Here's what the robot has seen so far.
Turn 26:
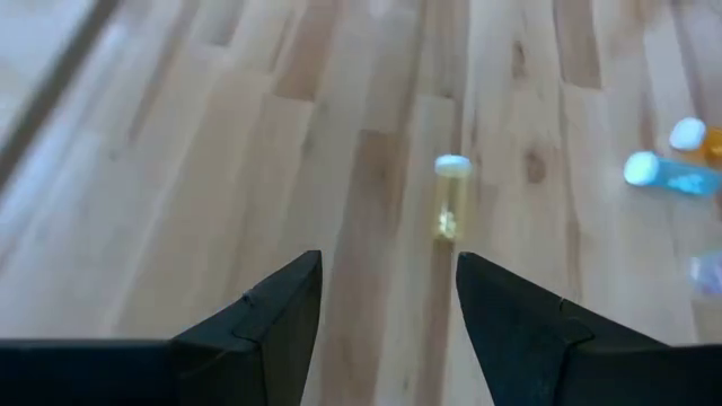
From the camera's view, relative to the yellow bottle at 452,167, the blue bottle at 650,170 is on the right.
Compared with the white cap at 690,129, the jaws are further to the left in the image.
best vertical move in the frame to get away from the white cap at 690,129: down
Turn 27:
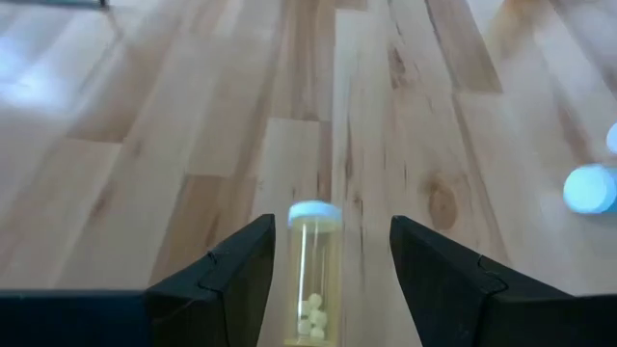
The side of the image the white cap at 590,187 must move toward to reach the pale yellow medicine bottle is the left.
